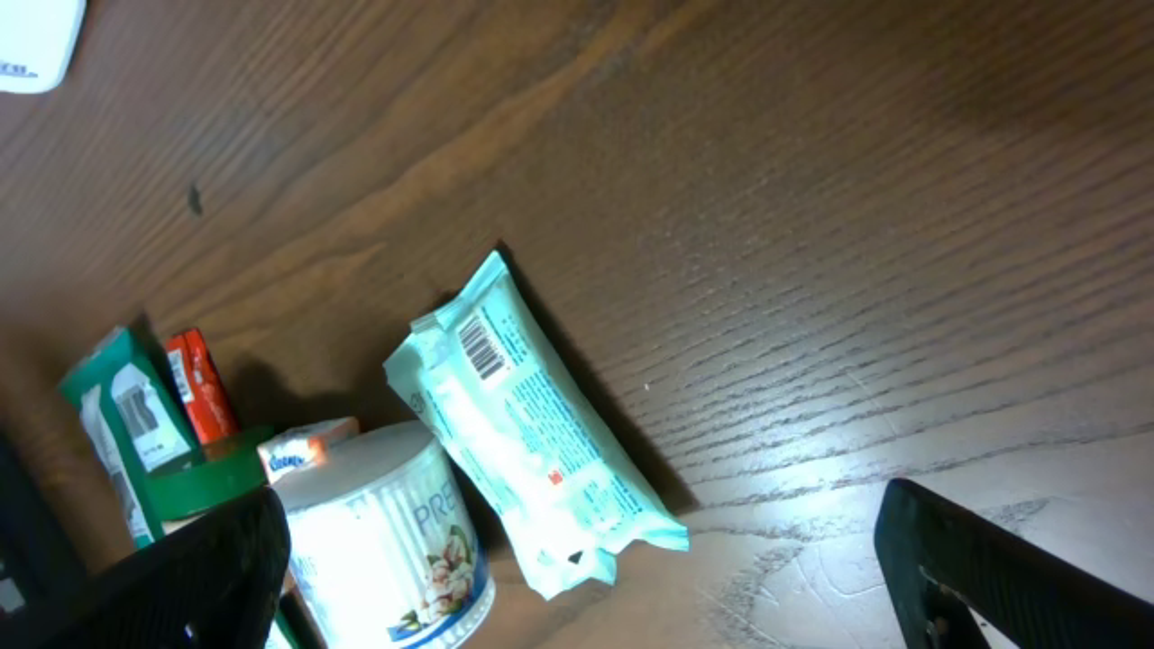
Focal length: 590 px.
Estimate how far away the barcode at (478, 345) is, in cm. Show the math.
Actual size ~ 2.3 cm
Edges: (465, 324), (494, 372)
Size in pixels = sqrt((494 - 465)**2 + (372 - 324)**2) = 56 px
Distance from the camera = focal length * actual size / size in pixels = 590 * 2.3 / 56 = 24.2 cm
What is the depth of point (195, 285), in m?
0.338
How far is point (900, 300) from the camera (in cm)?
17.7
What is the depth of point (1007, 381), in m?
0.170
